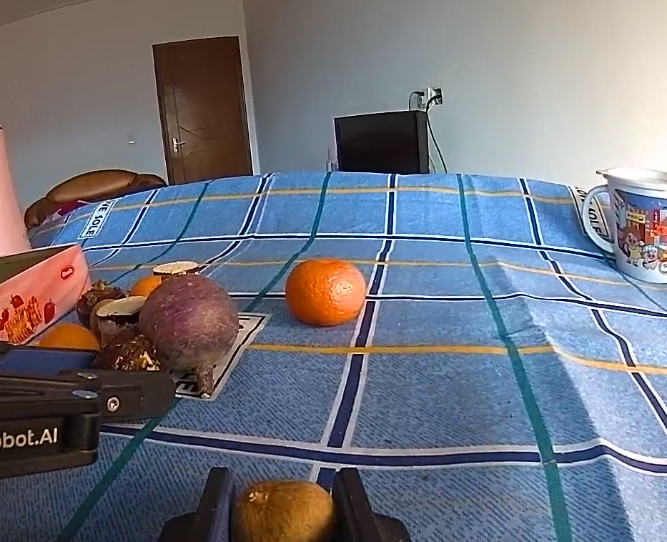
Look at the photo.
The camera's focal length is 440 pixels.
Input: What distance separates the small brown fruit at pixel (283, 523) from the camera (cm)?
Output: 8.5 cm
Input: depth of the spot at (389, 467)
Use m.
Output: 0.138 m
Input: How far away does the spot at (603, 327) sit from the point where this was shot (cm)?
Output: 24.0 cm
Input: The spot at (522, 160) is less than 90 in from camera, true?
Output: yep
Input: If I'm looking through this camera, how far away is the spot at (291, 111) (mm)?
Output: 3385 mm
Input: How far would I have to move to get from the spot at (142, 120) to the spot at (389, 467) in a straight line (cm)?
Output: 453.3 cm
